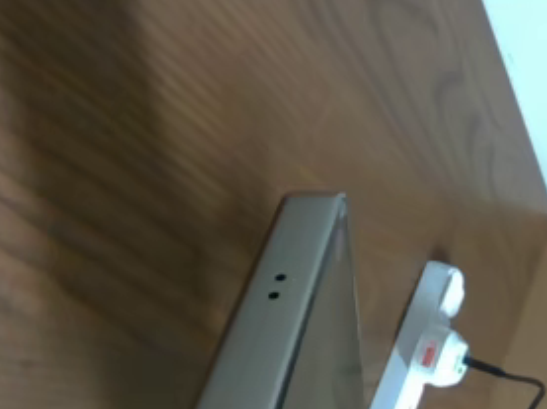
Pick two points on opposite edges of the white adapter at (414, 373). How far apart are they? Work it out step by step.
Real size ≈ 5.6 cm
Endpoints: (388, 364), (447, 386)
Size in the image = √((447 − 388)² + (386 − 364)²) = 63 px
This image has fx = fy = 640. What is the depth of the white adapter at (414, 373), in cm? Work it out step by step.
Distance = focal length × real size / size in the image = 640 × 5.6 / 63 = 56.9 cm
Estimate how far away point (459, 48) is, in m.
0.540
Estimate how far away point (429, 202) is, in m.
0.574
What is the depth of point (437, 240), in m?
0.612
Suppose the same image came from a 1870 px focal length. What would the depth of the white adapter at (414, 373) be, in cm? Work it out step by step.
Distance = focal length × real size / size in the image = 1870 × 5.6 / 63 = 166.2 cm
